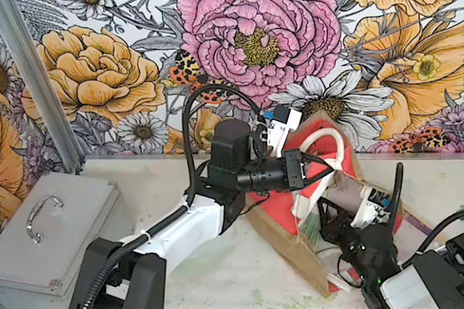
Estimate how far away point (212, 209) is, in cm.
69.5
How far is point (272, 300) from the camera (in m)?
0.98
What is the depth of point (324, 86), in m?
1.11
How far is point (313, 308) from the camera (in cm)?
96.9
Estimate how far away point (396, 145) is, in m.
1.26
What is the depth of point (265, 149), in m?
0.82
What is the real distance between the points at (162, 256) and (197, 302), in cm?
43.8
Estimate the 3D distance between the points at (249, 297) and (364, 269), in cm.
24.7
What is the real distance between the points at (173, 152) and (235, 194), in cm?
57.9
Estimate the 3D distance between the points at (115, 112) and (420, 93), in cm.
72.1
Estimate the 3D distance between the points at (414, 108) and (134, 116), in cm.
67.5
